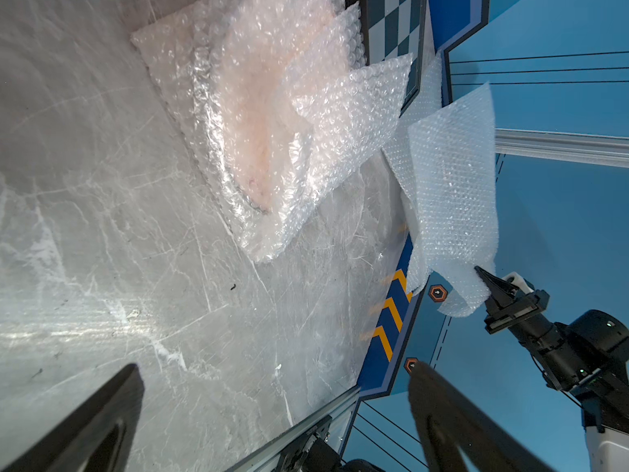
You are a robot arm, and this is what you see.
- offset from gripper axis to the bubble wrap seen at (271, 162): Left: 0.2 inches, up: 1.6 inches.
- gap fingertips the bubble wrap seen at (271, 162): 4.5 inches.
